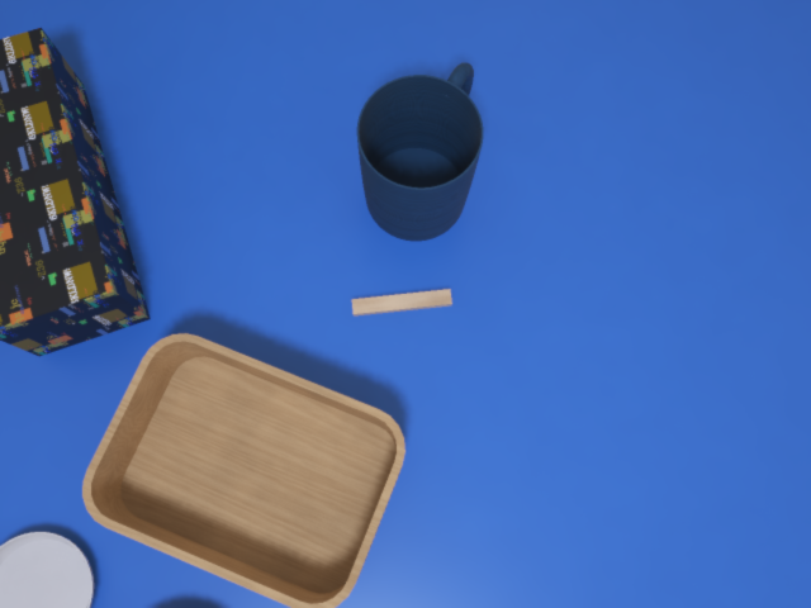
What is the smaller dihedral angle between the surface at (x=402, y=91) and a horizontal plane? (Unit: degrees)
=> 90
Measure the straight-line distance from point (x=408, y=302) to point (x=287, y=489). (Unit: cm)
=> 15
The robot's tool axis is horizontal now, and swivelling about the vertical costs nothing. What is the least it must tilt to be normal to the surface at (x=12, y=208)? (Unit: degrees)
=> 90
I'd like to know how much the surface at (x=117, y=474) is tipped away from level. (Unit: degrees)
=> 90
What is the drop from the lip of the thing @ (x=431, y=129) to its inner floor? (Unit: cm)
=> 9
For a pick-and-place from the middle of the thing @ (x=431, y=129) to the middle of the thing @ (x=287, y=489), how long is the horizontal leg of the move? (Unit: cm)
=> 22
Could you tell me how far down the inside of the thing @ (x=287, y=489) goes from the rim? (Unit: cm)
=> 5
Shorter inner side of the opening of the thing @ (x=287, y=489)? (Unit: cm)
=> 11
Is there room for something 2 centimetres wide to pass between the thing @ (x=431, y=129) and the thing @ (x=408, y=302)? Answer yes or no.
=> yes
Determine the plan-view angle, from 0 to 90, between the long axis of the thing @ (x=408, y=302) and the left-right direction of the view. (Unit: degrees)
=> 7
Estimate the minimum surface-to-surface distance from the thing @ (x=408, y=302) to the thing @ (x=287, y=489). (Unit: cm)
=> 6
